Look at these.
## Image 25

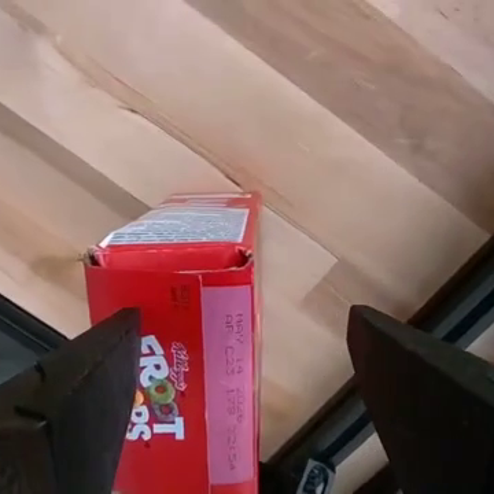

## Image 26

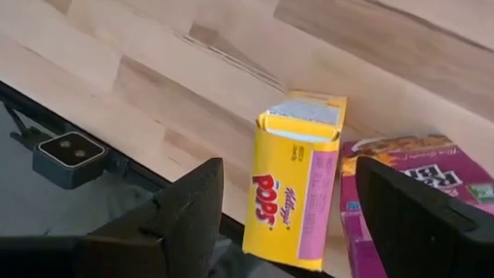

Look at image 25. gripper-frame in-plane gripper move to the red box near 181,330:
17 millimetres left, then 2 millimetres down
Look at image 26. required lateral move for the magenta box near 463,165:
Right
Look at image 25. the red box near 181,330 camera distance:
110 millimetres
